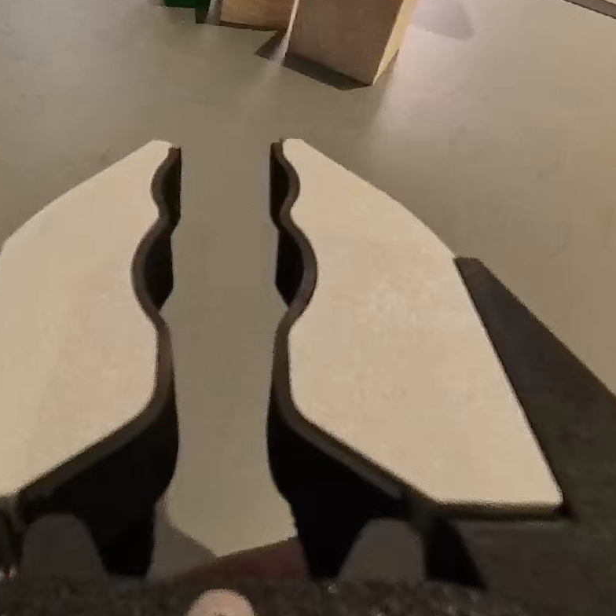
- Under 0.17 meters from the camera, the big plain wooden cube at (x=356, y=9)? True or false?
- false
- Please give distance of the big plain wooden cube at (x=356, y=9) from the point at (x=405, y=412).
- around 0.266 meters
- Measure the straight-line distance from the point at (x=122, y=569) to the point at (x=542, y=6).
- around 0.423 meters
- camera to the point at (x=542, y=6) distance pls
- around 0.420 meters
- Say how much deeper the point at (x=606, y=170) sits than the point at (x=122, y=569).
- around 0.152 meters
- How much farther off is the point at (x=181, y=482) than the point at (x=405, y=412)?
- around 0.106 meters
